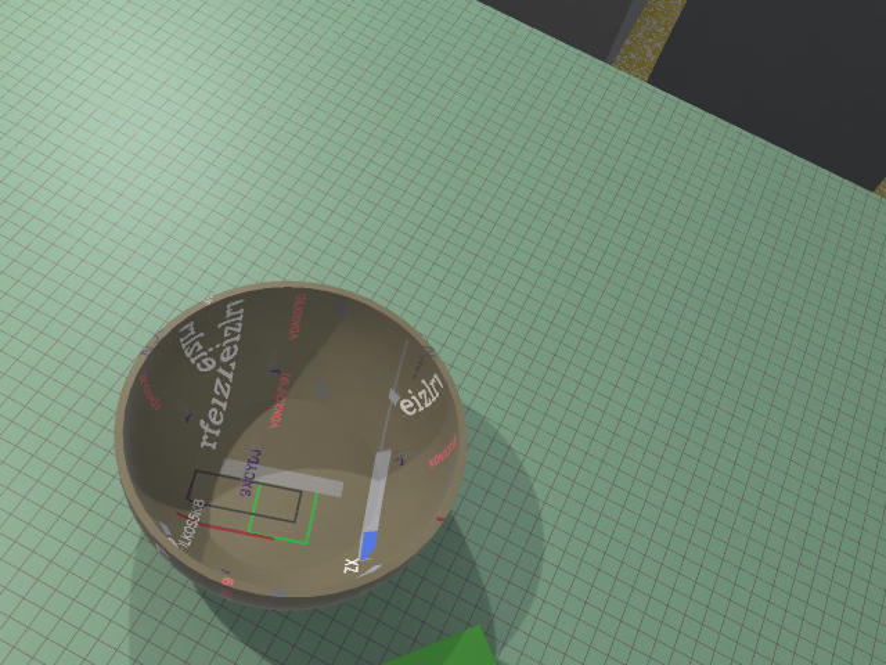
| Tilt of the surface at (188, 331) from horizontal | 86° |
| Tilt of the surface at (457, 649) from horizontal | 0° |
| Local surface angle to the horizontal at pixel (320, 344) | 62° |
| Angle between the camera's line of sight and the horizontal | 56° |
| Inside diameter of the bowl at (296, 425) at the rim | 14 centimeters |
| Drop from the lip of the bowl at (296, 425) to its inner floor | 6 centimeters |
